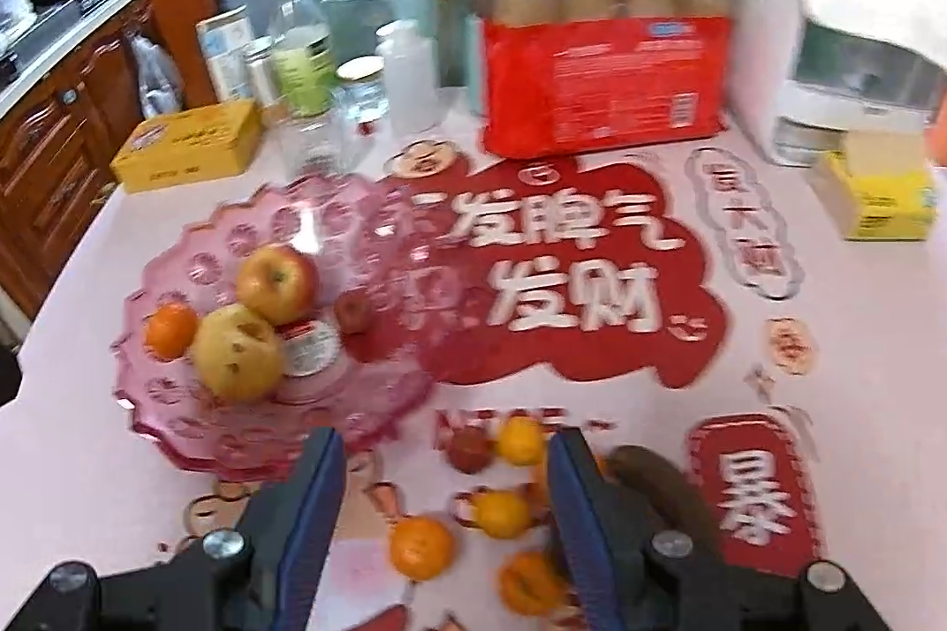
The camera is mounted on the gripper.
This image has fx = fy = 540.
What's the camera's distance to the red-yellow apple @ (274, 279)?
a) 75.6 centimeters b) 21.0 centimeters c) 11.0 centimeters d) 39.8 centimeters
d)

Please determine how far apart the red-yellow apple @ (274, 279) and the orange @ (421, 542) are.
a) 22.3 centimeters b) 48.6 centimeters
a)

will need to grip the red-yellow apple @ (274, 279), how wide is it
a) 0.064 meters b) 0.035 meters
a)

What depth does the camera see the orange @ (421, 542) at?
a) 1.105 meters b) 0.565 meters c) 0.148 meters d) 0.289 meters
d)

